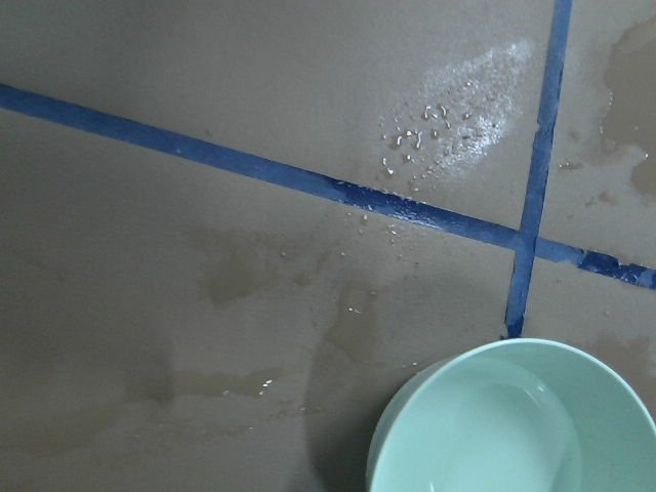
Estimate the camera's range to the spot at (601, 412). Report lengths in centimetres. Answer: 19.6 cm or so.
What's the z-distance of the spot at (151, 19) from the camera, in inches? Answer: Its depth is about 8.2 in.
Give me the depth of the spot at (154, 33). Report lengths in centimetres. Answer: Estimated at 20.7 cm.
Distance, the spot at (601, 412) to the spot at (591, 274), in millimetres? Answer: Somewhere around 70 mm.
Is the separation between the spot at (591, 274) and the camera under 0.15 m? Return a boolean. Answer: false
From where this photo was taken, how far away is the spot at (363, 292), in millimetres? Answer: That's 212 mm.
